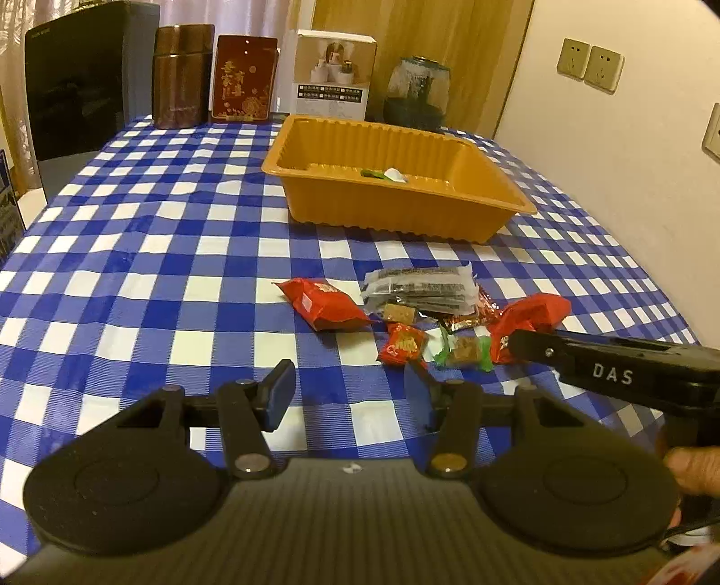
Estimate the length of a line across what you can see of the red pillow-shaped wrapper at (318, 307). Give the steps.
Actual size ≈ 2.9 cm
Opposite edges: (305, 320), (337, 289)
Size in pixels = √((337 − 305)² + (320 − 289)²) = 45 px
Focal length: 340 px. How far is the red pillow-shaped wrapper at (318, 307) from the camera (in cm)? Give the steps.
Depth = focal length × actual size ÷ size in pixels = 340 × 2.9 ÷ 45 = 21.9 cm
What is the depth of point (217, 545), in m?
0.037
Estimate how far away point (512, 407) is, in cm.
8.3
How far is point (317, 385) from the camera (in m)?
0.196
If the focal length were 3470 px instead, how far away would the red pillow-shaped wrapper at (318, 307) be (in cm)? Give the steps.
Depth = focal length × actual size ÷ size in pixels = 3470 × 2.9 ÷ 45 = 223.6 cm
